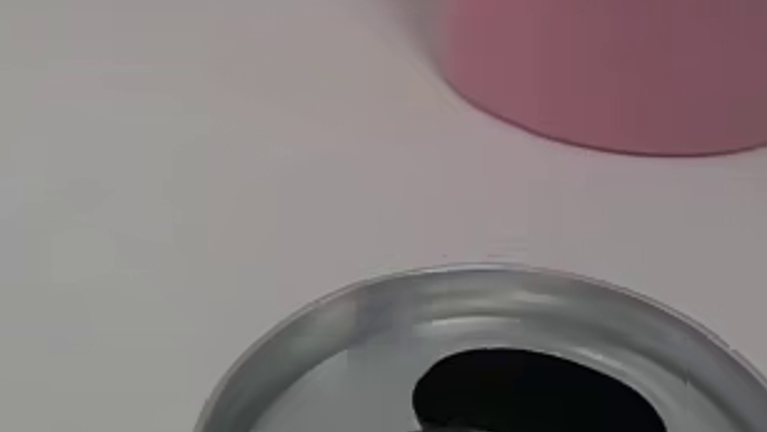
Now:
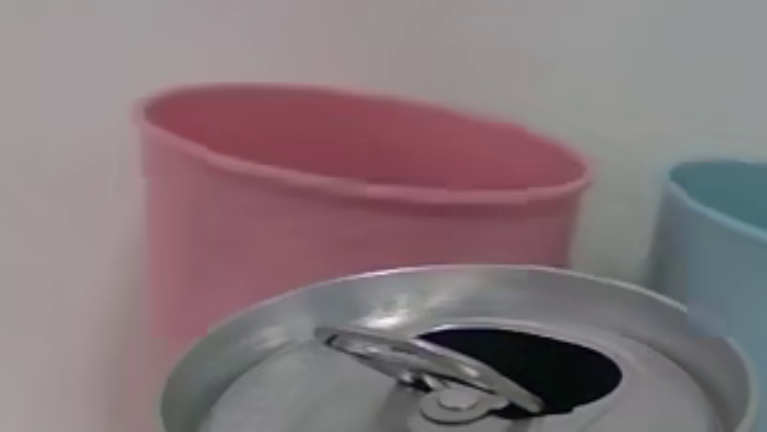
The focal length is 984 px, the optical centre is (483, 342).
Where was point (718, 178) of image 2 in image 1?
out of view
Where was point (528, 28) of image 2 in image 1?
out of view
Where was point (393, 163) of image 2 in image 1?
out of view
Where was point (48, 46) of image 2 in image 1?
out of view
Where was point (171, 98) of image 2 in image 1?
out of view
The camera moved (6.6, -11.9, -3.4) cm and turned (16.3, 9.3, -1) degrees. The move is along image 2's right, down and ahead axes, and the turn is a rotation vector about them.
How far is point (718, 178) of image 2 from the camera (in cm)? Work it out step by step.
Match in image 1: out of view, so can't triangulate
Depth by eye ≈ 41.9 cm
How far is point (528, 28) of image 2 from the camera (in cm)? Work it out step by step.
Match in image 1: out of view, so can't triangulate
Depth by eye ≈ 45.4 cm
